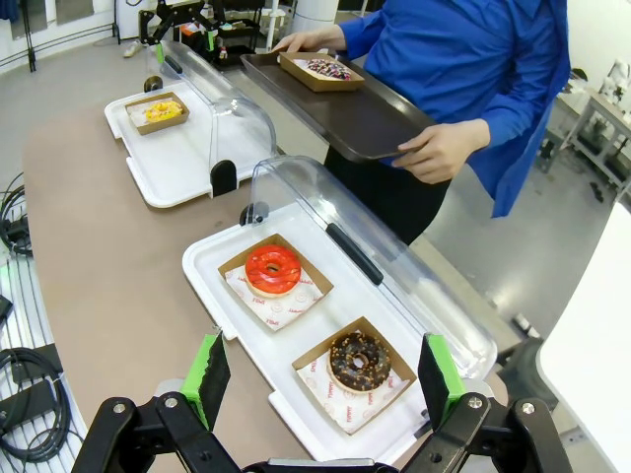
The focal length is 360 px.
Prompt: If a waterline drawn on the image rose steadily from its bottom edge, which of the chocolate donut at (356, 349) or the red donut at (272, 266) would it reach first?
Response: the chocolate donut

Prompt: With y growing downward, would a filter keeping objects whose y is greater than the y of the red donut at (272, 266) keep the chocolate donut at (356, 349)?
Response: yes

